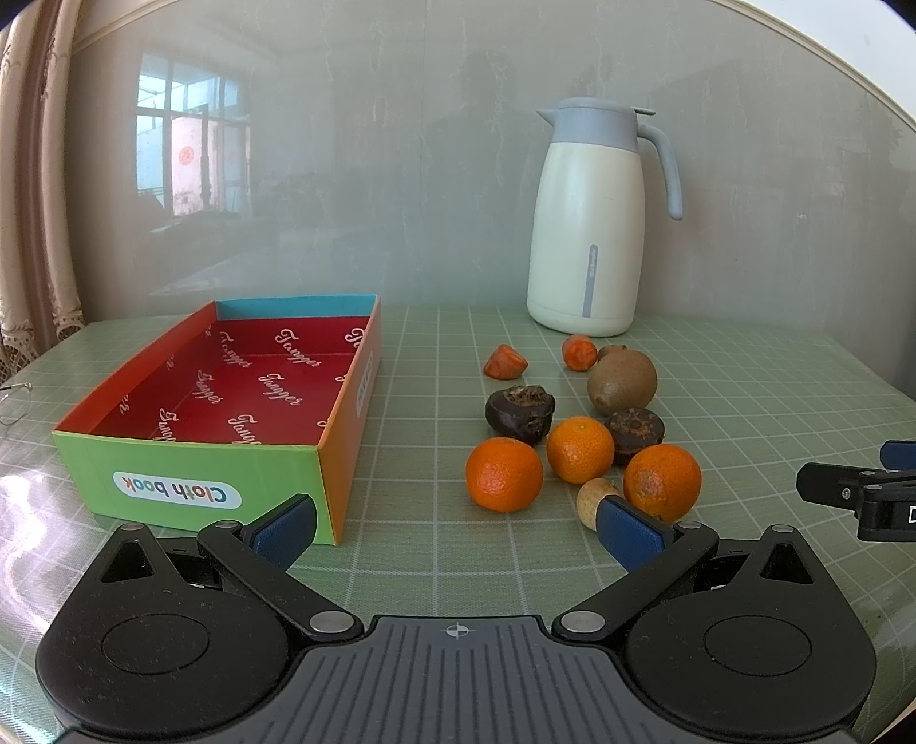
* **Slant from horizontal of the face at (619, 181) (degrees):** 82 deg
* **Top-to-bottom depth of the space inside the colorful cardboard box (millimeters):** 57mm
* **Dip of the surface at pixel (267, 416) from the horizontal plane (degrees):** 1 deg
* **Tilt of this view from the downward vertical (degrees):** 64 deg
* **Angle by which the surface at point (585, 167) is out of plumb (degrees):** 9 deg
